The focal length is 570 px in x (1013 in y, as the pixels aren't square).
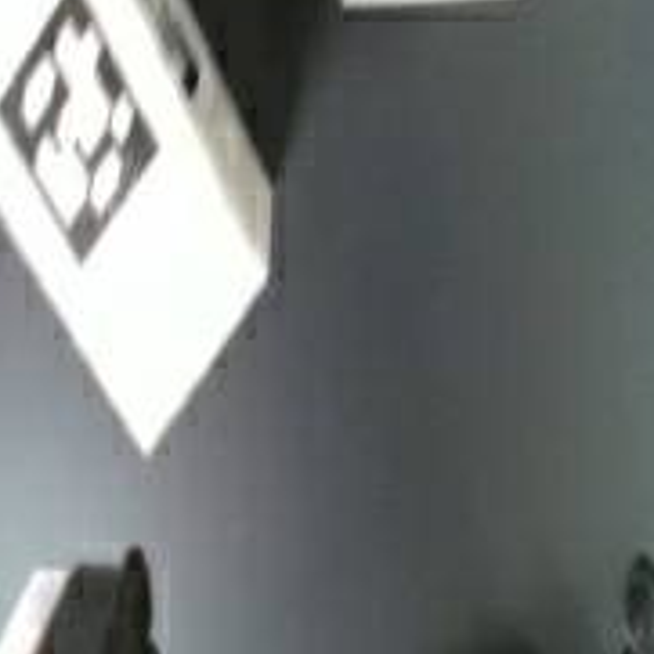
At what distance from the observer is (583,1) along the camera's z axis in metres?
0.128

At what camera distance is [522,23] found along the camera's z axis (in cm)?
12.8

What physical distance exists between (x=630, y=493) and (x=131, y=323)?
136 millimetres

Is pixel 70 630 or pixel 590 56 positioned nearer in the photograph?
pixel 70 630

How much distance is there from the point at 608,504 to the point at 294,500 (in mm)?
88

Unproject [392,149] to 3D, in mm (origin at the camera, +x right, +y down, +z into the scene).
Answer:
(15, -23, 133)

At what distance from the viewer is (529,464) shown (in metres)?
0.154

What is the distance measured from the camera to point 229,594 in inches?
6.18

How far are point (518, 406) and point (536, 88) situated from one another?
47mm

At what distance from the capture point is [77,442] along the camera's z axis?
0.144 m

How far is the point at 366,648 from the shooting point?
0.164 metres

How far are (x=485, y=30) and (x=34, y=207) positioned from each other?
0.308 feet

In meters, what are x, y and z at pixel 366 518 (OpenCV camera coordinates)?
(0.011, 0.029, 0.155)

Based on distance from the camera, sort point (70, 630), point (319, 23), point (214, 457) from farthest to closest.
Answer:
point (214, 457) > point (319, 23) > point (70, 630)

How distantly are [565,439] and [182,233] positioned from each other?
0.110 meters

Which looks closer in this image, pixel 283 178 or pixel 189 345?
pixel 189 345

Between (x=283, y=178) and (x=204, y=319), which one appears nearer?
(x=204, y=319)

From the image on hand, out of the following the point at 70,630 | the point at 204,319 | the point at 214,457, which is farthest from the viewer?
the point at 214,457

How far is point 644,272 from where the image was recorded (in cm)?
14.4

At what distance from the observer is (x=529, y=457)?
0.154 metres

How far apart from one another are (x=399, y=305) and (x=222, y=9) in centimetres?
5.7

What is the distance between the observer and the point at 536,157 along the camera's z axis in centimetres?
13.6

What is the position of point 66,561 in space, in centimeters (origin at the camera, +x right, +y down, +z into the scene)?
(-6.7, 3.4, 15.1)
